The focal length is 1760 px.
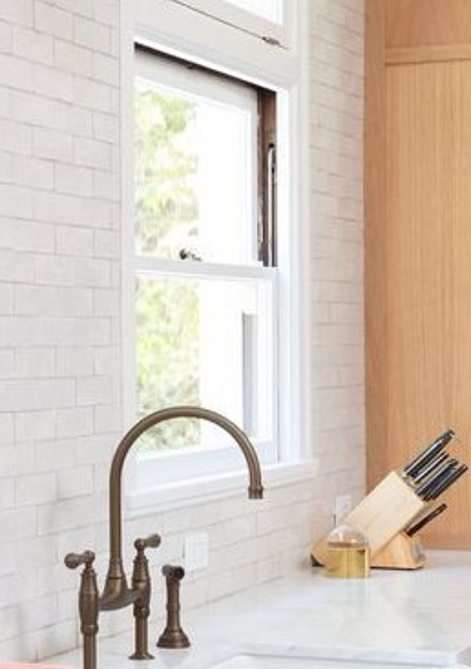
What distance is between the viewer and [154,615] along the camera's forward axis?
362cm

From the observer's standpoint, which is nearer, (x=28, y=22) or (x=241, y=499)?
(x=28, y=22)

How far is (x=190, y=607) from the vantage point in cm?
380

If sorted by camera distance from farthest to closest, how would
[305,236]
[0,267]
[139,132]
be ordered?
1. [305,236]
2. [139,132]
3. [0,267]

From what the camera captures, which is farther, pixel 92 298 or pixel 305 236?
pixel 305 236

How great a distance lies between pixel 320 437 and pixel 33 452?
5.17 feet

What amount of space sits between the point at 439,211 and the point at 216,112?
0.99 meters

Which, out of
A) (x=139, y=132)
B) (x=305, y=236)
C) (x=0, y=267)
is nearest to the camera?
(x=0, y=267)

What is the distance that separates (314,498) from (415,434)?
1.68ft

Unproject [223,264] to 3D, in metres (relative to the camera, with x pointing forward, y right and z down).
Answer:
(4.12, -0.03, -0.16)

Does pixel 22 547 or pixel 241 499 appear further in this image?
pixel 241 499

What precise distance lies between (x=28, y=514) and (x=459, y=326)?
2091 millimetres

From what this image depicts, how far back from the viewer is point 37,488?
3.17 meters

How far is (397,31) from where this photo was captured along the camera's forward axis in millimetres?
4986

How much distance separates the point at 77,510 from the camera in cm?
331

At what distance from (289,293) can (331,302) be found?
30 cm

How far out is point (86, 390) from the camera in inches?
132

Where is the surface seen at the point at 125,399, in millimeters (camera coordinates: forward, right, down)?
(3504, -220, 129)

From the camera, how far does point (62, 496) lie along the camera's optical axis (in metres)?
3.26

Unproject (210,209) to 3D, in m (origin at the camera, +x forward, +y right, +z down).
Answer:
(4.19, -0.06, -0.30)

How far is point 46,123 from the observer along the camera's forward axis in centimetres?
321

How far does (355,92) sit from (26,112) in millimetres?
1910

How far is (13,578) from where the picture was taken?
3.08 meters
